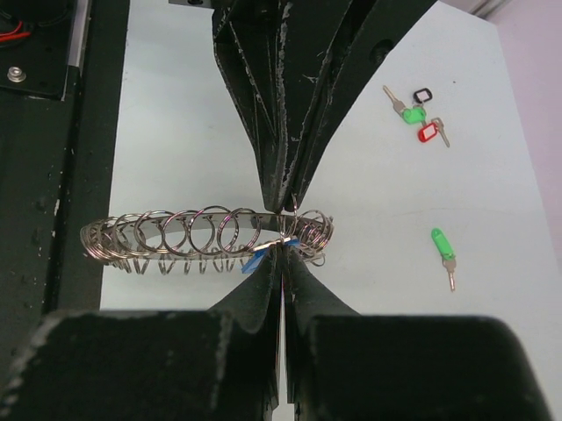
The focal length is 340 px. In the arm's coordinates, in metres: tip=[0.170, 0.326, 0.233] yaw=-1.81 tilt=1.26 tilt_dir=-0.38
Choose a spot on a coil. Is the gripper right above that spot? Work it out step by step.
Coil: pixel (133, 250)
Where the gripper would land: (195, 298)
Gap right in the picture ≈ -0.060 m
Gap up in the picture ≈ 0.006 m
Picture right, in the arm's axes = (cos(yaw), sin(yaw)) = (cos(-1.81), sin(-1.81)) = (-0.237, -0.972)
Picture up, in the arm's axes = (-sin(yaw), cos(yaw)) = (0.972, -0.237)
Move = gap right × picture right + gap up × picture up = -0.060 × (-0.237, -0.972) + 0.006 × (0.972, -0.237) = (0.020, 0.057) m
New position = tip + move = (0.170, 0.326) + (0.020, 0.057) = (0.190, 0.383) m
Length of the move = √(0.020² + 0.057²) = 0.060 m
Lined up (within 0.02 m)? 0.060 ≥ 0.02, so no
